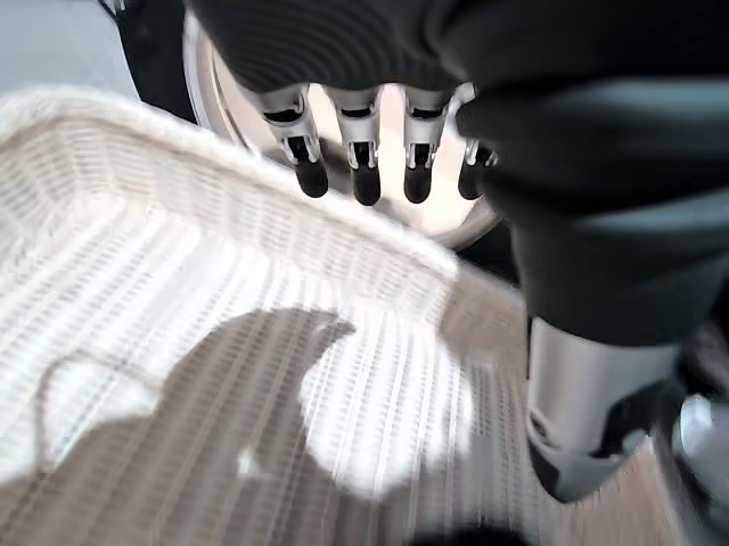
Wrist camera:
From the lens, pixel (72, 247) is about 24.3 cm away.
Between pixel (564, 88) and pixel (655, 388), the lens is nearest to pixel (564, 88).
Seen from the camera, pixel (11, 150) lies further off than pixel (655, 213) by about 15.9 cm.
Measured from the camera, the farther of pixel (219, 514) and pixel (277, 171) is pixel (277, 171).
